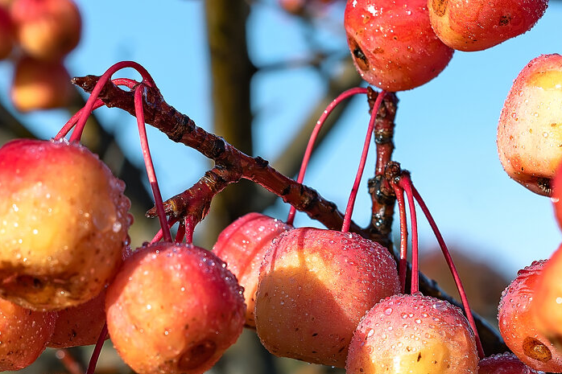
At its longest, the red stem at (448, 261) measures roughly 4 cm.
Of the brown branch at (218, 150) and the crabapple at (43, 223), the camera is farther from the brown branch.
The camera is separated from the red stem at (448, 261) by 25 cm.
